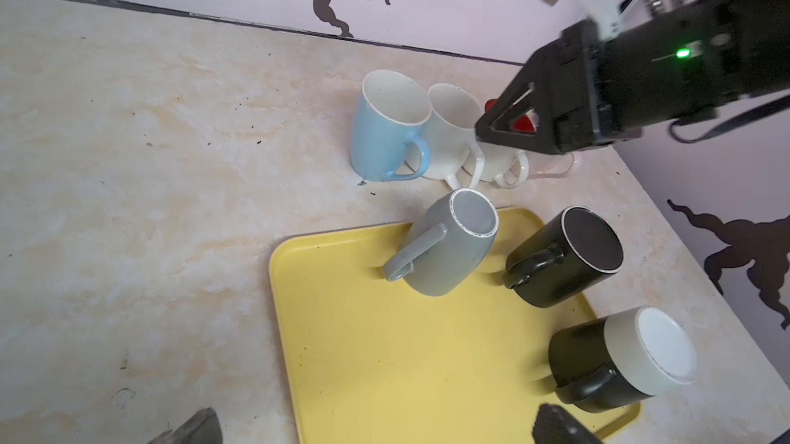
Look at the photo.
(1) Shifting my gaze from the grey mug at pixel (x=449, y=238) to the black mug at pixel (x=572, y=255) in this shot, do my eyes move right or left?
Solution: Right
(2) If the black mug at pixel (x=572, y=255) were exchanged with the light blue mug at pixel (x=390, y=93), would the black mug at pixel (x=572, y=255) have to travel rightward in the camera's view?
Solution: No
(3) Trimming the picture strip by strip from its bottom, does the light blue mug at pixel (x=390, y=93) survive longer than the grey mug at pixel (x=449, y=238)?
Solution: Yes
